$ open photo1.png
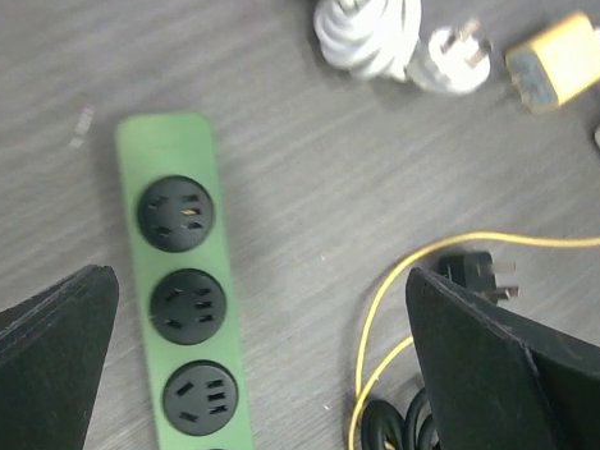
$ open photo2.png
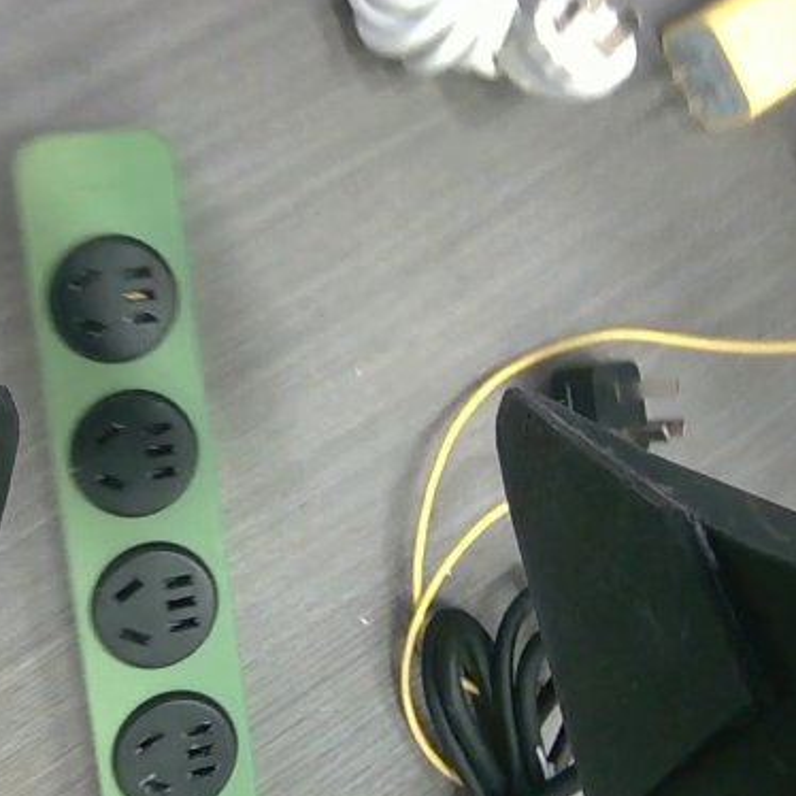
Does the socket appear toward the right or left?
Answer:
left
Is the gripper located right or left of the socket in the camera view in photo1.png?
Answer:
right
